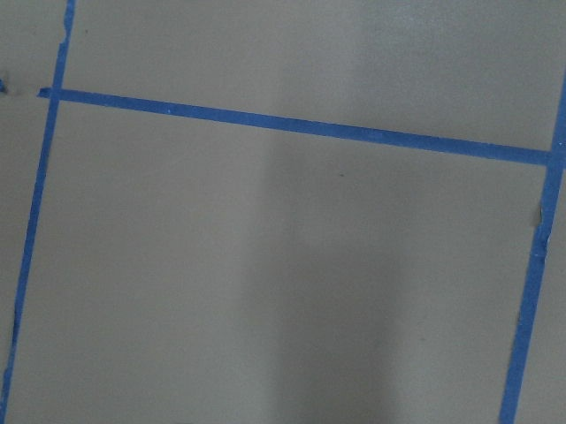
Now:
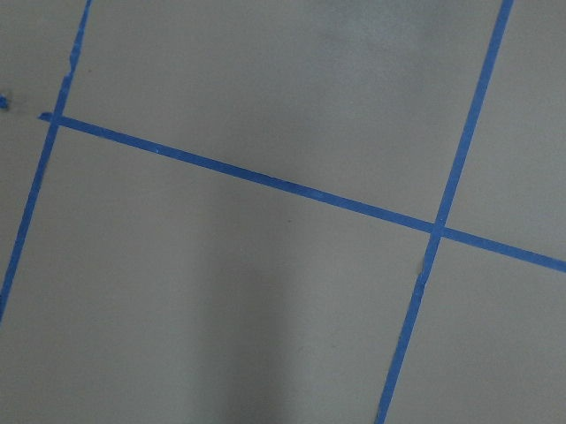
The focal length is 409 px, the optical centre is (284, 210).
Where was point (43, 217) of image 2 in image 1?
[52, 210]
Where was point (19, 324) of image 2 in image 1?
[37, 338]
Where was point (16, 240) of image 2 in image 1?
[26, 240]
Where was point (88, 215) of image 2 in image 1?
[100, 201]
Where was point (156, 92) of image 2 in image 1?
[162, 41]
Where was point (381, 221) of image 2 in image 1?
[471, 158]
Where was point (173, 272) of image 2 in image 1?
[204, 258]
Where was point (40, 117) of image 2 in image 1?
[39, 94]
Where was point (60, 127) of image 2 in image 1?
[61, 102]
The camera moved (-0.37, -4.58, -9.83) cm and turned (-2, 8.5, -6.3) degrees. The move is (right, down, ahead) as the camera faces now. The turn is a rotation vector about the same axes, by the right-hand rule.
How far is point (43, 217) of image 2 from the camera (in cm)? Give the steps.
Same point in image 1: (52, 210)
Lens distortion: small
With the camera's turn undone = (52, 210) rotated by (2, -8.5, 6.3) degrees = (-34, 163)
Shift in x = -34 - 43 = -77 px
Pixels from centre = -34 - 284 = -318 px
Depth = (focal length · move right - pixels from centre · move ahead) / shift = (409 · (-0.37) - (-318) · (-9.83)) / (-77) = (-151.33 - 3125.94) / (-77) = -3277.27 / (-77) = 42.6 cm
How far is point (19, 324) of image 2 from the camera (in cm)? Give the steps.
Same point in image 1: (37, 338)
Lens distortion: small
With the camera's turn undone = (37, 338) rotated by (2, -8.5, 6.3) degrees = (-65, 302)
Shift in x = -65 - 19 = -84 px
Pixels from centre = -65 - 284 = -349 px
Depth = (focal length · move right - pixels from centre · move ahead) / shift = (409 · (-0.37) - (-349) · (-9.83)) / (-84) = (-151.33 - 3430.67) / (-84) = -3582 / (-84) = 42.6 cm
